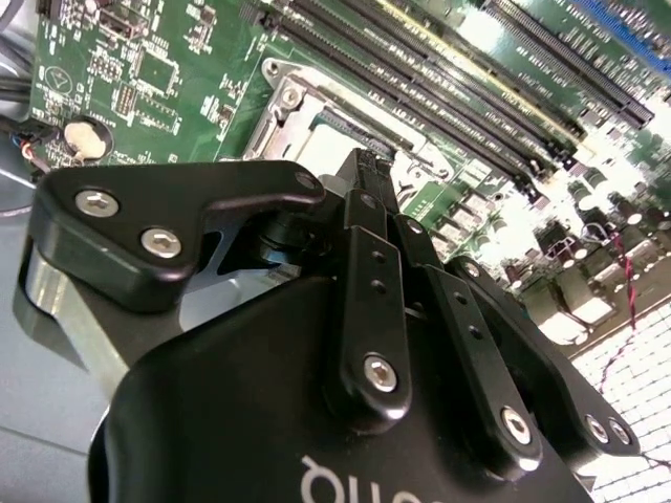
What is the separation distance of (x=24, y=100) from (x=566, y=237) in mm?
287

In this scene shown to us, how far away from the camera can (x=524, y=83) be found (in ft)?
0.585

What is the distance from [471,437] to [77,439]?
15.5cm

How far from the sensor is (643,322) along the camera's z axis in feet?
0.671

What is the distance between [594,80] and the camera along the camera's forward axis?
0.549ft

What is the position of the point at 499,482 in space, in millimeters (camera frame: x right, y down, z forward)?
(28, 39, 70)

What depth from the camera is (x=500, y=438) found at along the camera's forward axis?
0.226 feet

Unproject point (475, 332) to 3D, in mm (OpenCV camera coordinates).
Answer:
(32, 19, 94)

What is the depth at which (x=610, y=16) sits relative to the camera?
156mm

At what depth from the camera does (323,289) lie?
0.296ft

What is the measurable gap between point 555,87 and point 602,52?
0.80 inches

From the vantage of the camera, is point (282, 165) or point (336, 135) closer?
point (282, 165)

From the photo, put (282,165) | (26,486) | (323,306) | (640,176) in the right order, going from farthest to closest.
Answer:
(640,176)
(26,486)
(282,165)
(323,306)

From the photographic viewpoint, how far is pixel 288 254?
0.386 ft

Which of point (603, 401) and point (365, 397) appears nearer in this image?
point (365, 397)

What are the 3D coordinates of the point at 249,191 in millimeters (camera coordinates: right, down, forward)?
(-20, -14, 101)

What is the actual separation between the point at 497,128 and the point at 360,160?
0.076 meters

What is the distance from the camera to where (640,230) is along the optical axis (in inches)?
8.24

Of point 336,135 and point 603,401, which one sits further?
point 336,135

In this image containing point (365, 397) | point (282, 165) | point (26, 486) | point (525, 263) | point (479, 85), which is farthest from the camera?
point (525, 263)

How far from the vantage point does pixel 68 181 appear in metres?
0.074

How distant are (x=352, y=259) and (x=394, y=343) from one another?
0.023 metres

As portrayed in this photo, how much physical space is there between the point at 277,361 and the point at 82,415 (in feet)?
0.460
